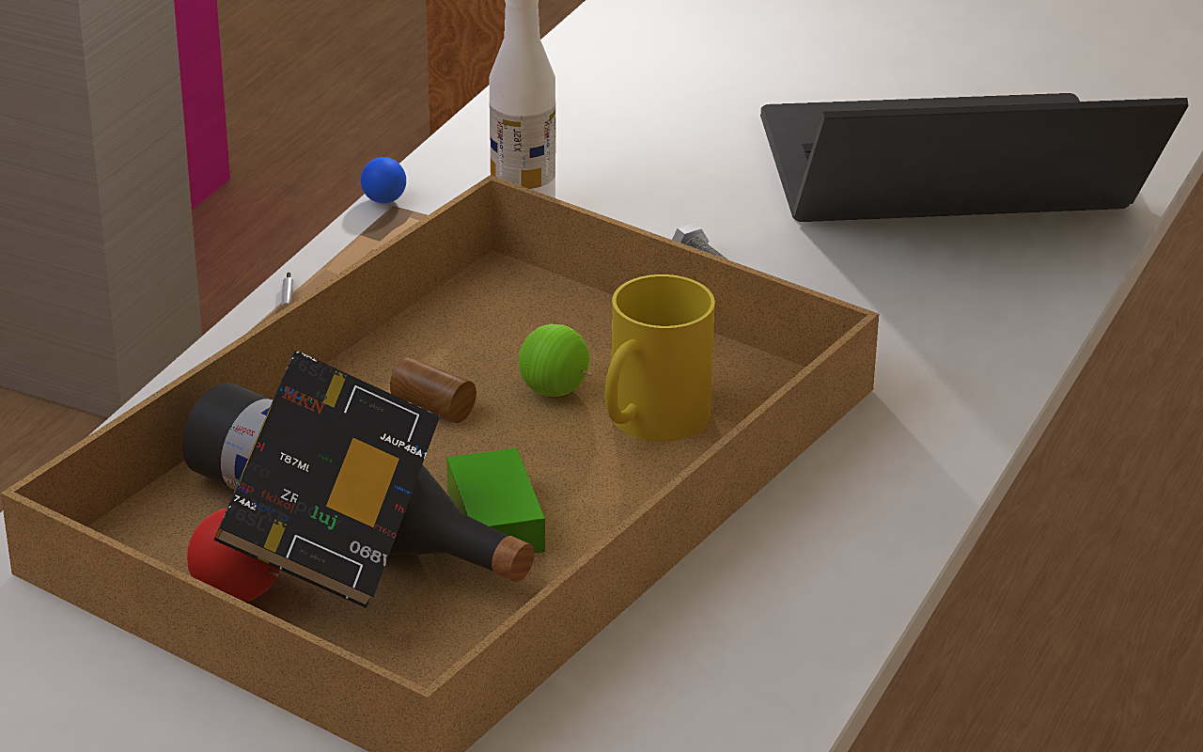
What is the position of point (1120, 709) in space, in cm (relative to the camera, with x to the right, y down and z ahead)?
(60.7, 38.9, 314.9)

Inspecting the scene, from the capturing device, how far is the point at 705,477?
204.2 centimetres

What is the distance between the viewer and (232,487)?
2.090 metres

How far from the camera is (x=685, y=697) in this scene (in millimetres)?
1920

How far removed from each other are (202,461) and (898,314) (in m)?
0.640

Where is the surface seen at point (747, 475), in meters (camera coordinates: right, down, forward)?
(0.114, 0.077, 2.103)

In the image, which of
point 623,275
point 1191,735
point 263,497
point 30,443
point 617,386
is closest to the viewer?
point 263,497

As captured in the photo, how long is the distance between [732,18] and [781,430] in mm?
838

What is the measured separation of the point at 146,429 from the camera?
2099 millimetres

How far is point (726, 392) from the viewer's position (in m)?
2.243

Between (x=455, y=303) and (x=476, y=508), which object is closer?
(x=476, y=508)

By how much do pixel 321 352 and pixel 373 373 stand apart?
4.7cm

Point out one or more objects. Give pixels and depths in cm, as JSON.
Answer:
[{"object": "ball", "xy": [383, 180], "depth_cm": 248.2}, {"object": "cylinder", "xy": [433, 389], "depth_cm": 218.8}]

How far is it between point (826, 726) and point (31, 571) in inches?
23.80

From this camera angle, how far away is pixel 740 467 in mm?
2087

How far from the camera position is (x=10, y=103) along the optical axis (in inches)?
134.52

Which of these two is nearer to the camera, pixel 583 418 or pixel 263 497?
pixel 263 497

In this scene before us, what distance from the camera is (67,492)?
2.043 metres
